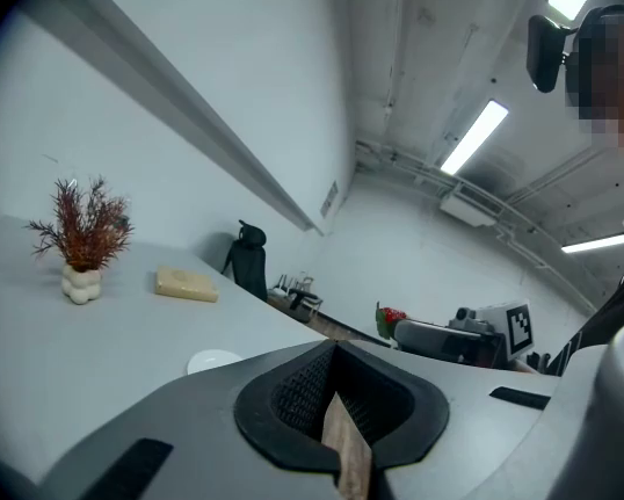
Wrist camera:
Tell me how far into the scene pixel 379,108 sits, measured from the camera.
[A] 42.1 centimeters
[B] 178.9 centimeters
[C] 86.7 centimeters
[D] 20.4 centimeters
[B] 178.9 centimeters
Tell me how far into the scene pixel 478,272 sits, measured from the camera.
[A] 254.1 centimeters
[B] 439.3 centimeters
[A] 254.1 centimeters
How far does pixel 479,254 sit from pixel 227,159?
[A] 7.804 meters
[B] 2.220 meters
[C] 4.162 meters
[C] 4.162 meters
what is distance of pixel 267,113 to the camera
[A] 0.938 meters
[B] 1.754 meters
[A] 0.938 meters
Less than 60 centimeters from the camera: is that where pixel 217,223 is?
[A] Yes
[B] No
[B] No
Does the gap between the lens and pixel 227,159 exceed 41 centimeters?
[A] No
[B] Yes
[B] Yes
